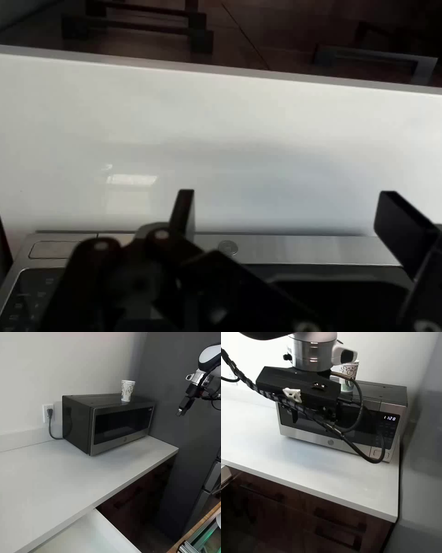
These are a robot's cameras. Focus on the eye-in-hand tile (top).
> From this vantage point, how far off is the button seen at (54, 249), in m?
around 0.484 meters
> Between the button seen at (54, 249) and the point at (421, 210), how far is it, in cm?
around 58.0 centimeters
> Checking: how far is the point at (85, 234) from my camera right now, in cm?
around 51.5 centimeters
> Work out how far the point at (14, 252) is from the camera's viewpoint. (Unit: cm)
around 53.8 centimeters
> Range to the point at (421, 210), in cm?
around 56.2 centimeters
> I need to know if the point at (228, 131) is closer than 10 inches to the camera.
nope
